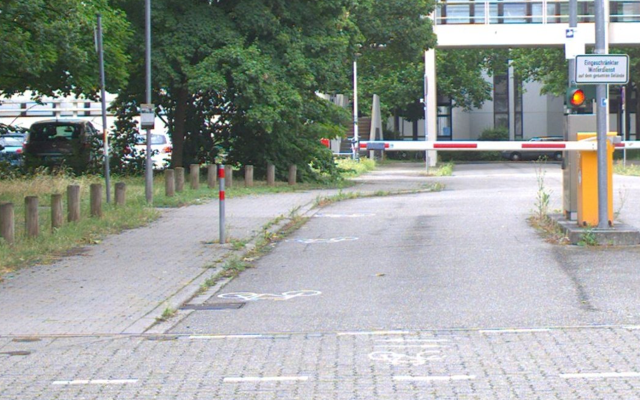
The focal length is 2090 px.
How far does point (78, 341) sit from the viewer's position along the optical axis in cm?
1465

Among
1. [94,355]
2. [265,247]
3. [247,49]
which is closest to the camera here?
[94,355]

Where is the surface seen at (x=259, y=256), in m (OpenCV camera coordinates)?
(-0.65, 0.60, 22.39)

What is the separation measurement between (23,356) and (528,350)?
3345mm

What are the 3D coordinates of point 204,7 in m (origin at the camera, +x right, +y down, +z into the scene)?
(-2.40, -3.96, 43.24)

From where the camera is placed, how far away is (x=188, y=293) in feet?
59.1

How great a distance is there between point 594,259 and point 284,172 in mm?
22691

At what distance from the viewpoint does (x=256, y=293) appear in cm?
1825

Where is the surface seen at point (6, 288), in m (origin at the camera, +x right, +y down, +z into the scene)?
(-2.73, 0.76, 18.31)

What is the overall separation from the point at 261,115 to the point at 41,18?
11.3 m

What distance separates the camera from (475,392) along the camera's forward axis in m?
12.0

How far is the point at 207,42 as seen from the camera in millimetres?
42710

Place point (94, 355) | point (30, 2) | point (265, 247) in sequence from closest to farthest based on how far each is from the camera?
1. point (94, 355)
2. point (265, 247)
3. point (30, 2)

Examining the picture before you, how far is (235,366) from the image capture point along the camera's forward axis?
13254 mm

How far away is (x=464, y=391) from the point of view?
1204 cm

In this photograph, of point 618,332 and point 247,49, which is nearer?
point 618,332

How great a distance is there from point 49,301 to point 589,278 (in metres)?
4.86

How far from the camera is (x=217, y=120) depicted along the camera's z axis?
153 ft

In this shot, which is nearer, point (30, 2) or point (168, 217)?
point (168, 217)

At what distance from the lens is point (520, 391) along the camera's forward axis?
39.1ft

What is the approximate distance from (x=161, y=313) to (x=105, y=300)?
1.04 meters

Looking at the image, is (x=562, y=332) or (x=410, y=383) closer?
(x=410, y=383)

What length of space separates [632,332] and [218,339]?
291 cm
